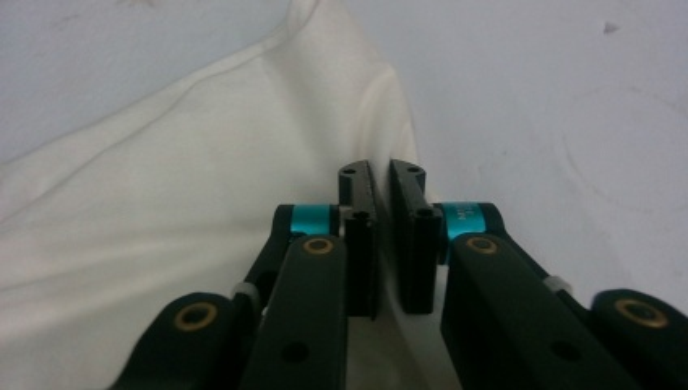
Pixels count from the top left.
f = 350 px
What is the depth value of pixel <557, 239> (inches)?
4.1
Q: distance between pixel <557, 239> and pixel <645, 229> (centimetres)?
2.7
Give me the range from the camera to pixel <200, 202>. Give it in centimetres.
12.9
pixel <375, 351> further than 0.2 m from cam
no
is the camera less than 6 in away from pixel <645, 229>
yes
